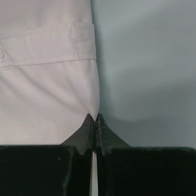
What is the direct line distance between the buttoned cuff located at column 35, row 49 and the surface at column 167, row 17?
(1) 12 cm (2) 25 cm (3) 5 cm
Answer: (1)
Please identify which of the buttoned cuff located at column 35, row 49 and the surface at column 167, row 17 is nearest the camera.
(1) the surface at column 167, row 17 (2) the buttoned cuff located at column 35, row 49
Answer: (1)
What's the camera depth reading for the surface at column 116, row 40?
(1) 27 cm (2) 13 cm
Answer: (2)
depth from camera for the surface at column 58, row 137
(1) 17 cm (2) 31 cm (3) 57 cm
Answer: (1)
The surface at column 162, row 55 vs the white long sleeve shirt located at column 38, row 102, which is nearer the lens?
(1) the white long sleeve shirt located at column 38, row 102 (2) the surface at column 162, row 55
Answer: (2)
